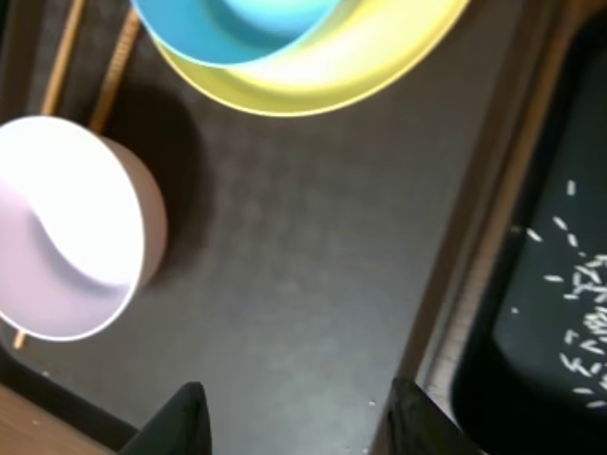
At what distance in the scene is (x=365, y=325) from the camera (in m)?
0.283

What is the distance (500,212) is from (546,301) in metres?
0.045

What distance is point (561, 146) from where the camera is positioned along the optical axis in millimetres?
244

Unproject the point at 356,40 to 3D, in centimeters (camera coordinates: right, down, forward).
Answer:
(2.5, -9.0, 26.7)

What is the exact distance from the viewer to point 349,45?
269mm

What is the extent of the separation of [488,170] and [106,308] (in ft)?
0.706

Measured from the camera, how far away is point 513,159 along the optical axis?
0.821 feet

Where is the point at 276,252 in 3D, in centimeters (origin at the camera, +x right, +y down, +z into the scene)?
(-1.5, 1.3, 29.7)

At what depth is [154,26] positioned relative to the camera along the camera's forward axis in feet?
0.860

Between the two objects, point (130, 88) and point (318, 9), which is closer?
point (318, 9)

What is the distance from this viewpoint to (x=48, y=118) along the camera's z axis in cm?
27.9

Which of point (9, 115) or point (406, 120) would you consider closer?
point (406, 120)

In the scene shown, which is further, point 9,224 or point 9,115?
point 9,115

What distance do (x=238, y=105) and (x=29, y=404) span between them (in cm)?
25.0

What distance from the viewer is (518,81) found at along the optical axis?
0.247 m

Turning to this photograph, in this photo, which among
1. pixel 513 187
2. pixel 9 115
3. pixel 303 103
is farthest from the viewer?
pixel 9 115

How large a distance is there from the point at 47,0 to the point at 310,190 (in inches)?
8.19

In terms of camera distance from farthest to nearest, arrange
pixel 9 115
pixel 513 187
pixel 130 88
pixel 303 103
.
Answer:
pixel 9 115 → pixel 130 88 → pixel 303 103 → pixel 513 187

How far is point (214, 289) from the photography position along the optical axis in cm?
31.3

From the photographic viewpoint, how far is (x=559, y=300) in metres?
0.251

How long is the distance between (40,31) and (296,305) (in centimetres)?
23.4

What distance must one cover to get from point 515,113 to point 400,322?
111 mm

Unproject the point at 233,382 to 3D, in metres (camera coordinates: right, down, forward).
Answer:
(-0.040, 0.088, 0.314)
